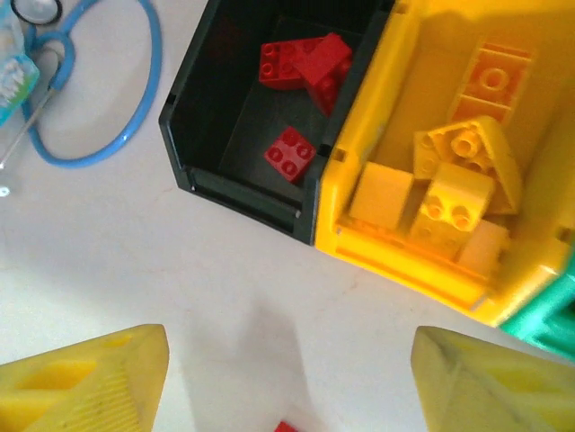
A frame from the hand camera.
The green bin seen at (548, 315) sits 18.2 cm from the camera.
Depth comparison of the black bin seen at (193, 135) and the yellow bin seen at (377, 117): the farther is the black bin.
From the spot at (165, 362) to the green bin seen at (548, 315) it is 19.1 cm.
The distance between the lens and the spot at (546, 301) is 17.5 cm.
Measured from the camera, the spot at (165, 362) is 9.3 cm away.
